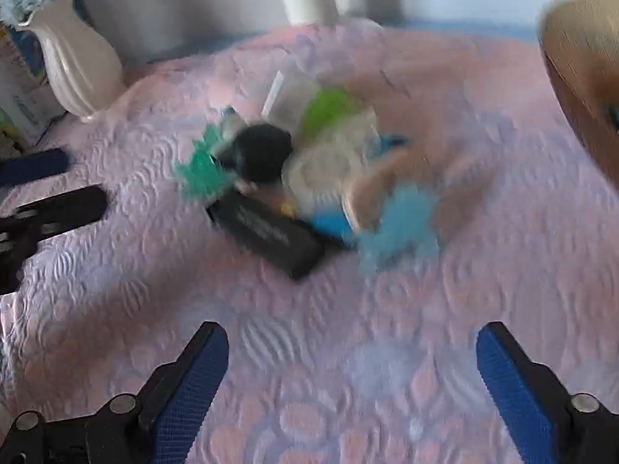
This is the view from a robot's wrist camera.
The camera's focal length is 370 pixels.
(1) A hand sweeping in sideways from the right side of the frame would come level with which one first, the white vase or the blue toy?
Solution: The blue toy.
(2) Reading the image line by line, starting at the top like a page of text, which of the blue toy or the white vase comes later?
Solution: The blue toy.
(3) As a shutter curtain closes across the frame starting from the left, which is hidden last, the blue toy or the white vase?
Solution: The blue toy.
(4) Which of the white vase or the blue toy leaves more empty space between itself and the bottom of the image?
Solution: The white vase.
